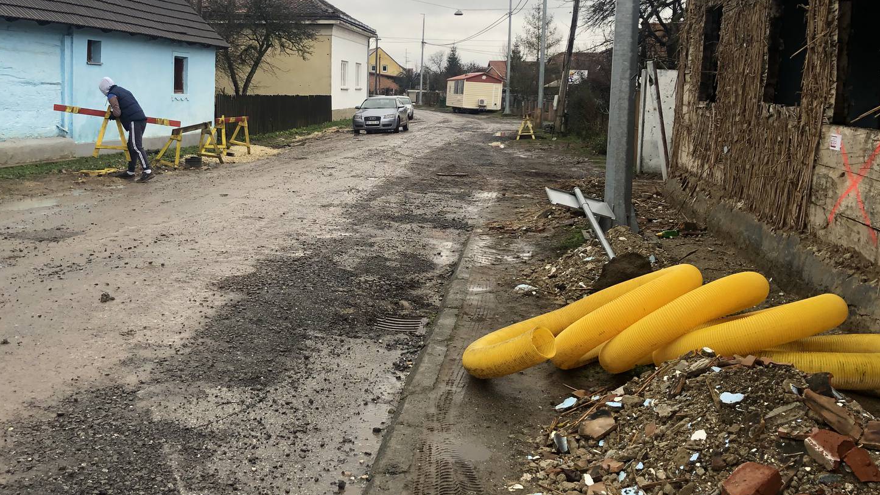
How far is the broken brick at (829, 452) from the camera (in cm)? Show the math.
Edge pixels: (811, 432), (843, 457)
Actual size: about 15.6 cm
Size in the image = sqrt((843 - 811)^2 + (457 - 432)^2) = 41 px
Focal length: about 750 px
Depth = focal length * actual size / size in the image = 750 * 15.6 / 41 = 285.4 cm
